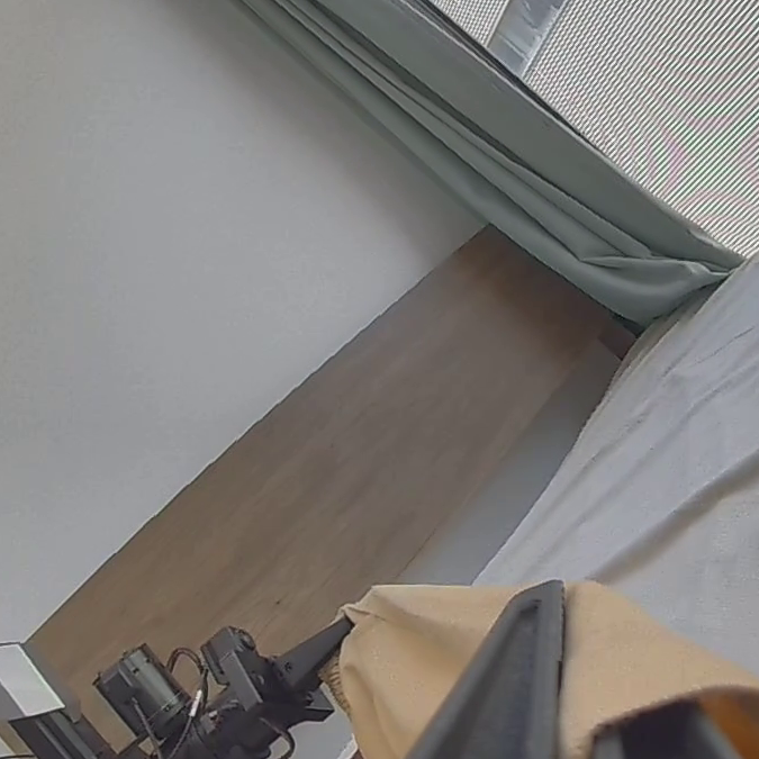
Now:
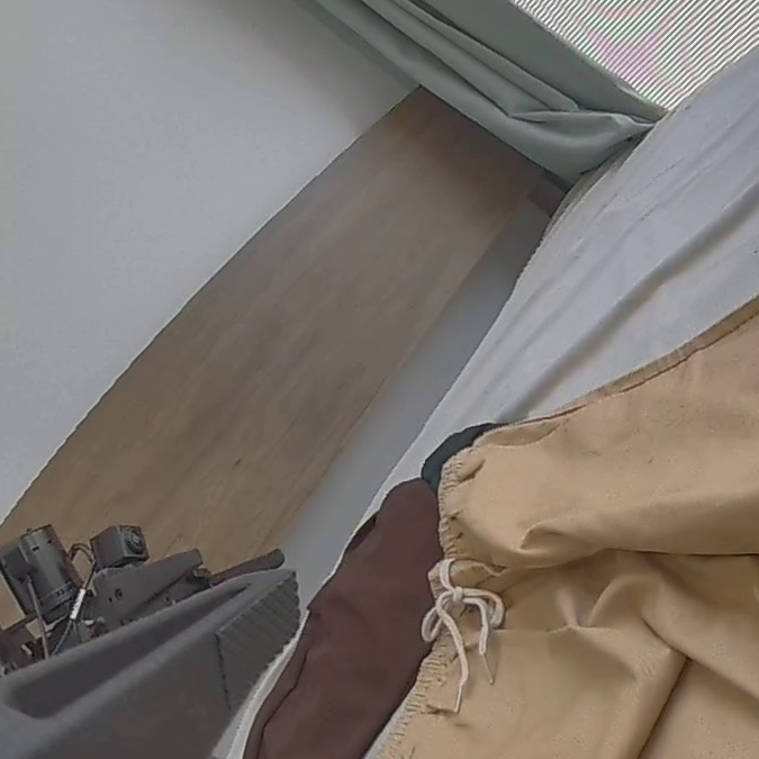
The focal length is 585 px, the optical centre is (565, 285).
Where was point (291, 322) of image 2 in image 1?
[347, 462]
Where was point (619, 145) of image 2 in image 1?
[692, 293]
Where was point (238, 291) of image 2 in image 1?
[296, 427]
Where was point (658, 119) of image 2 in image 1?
[733, 268]
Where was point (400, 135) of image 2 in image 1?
[470, 273]
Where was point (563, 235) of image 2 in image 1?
[631, 389]
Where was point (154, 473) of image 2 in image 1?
[195, 603]
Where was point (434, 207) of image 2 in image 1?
[501, 349]
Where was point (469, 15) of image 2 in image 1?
[543, 156]
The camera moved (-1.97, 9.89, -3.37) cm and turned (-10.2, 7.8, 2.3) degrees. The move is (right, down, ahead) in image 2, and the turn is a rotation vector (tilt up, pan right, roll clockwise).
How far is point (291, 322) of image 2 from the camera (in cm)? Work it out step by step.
Same point in image 1: (347, 462)
Lens distortion: too large to triangulate
Depth by eye ≈ 104.4 cm
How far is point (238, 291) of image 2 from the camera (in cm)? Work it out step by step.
Same point in image 1: (296, 427)
Lens distortion: too large to triangulate
Depth by eye ≈ 101.6 cm
